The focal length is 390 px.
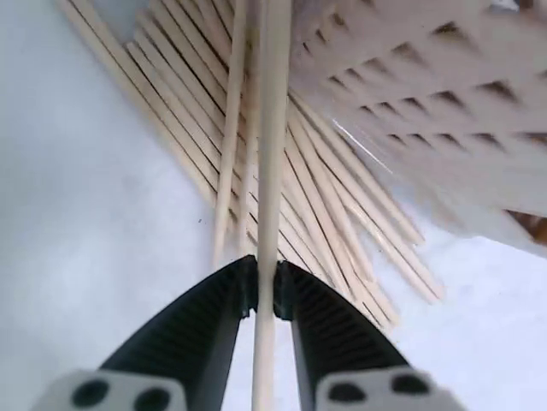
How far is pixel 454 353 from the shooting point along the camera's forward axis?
0.249m

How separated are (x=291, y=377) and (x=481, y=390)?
0.134 m

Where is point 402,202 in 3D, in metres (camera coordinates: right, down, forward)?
(0.076, 0.001, 0.221)

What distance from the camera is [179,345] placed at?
0.089m

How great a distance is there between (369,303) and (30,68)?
212 mm

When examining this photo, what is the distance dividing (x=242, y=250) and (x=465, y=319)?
0.490 ft

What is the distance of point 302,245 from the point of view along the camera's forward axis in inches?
8.46

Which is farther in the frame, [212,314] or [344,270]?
[344,270]

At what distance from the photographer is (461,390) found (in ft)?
0.849

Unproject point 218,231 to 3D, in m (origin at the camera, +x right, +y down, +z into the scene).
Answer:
(-0.027, 0.017, 0.204)

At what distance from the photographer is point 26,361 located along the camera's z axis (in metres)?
0.203

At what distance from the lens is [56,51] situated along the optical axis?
0.173m

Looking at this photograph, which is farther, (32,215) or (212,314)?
(32,215)

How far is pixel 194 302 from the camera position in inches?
4.16

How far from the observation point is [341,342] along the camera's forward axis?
9.0 cm

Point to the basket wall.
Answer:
(426, 95)

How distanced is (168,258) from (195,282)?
0.020 m
